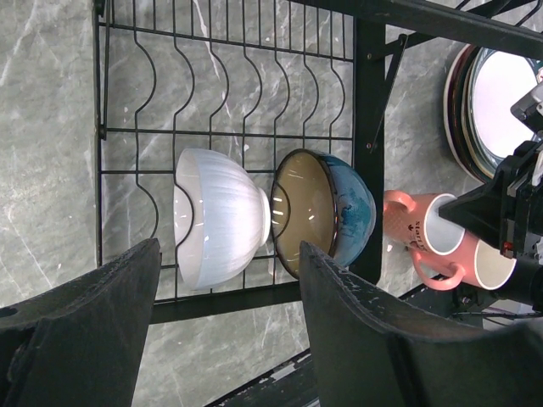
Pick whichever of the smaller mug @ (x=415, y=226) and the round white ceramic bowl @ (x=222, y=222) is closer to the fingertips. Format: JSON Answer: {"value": "round white ceramic bowl"}
